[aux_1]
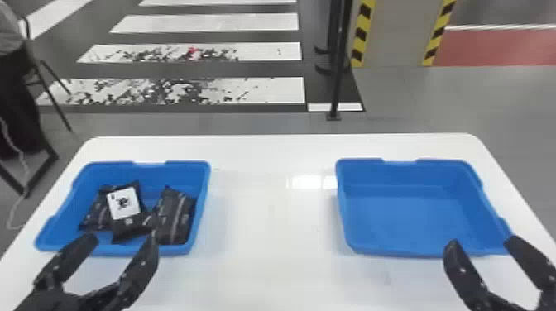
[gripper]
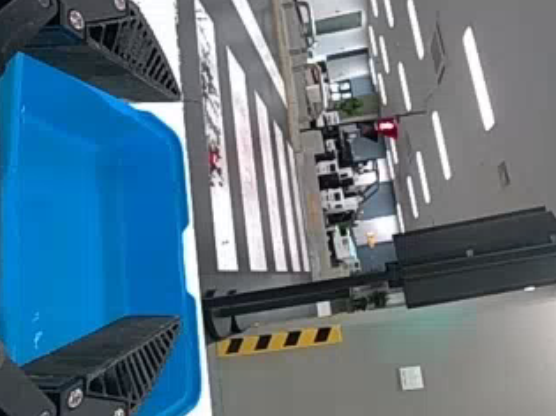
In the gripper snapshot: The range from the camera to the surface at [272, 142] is 5.19 m.
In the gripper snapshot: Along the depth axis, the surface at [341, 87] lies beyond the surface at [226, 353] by 5.02 m.
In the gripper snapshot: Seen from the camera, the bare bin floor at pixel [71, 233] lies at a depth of 0.40 m.
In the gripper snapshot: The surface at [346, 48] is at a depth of 7.49 m.
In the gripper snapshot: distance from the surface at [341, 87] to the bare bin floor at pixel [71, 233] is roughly 7.62 m
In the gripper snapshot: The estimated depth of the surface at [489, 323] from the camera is 2.12 m.
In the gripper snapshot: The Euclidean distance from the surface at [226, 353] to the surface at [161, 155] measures 2.21 m.
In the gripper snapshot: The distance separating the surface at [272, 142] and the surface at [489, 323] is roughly 3.69 m.
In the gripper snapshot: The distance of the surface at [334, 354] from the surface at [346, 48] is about 6.68 m.
